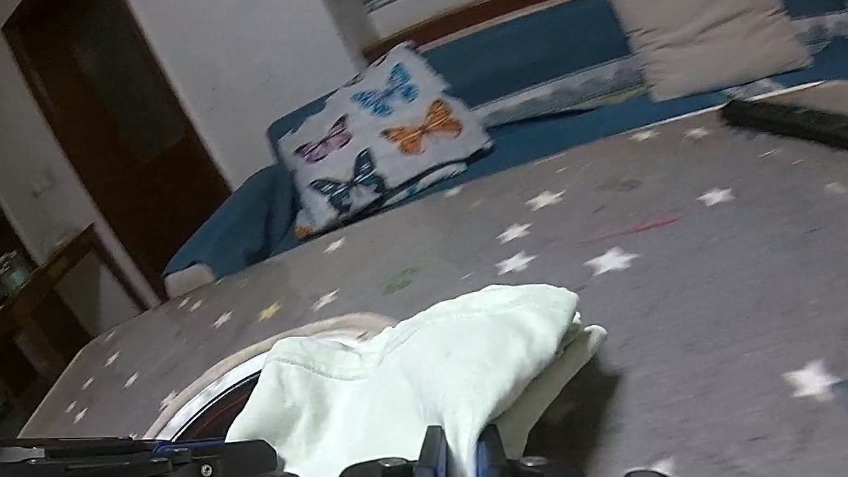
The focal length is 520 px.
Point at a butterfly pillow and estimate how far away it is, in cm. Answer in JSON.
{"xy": [391, 132], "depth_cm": 152.1}
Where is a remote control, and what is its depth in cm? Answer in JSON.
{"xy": [845, 132], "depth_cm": 30.0}
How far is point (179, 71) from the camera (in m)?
1.802
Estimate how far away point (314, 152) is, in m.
1.581
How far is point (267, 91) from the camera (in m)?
1.864
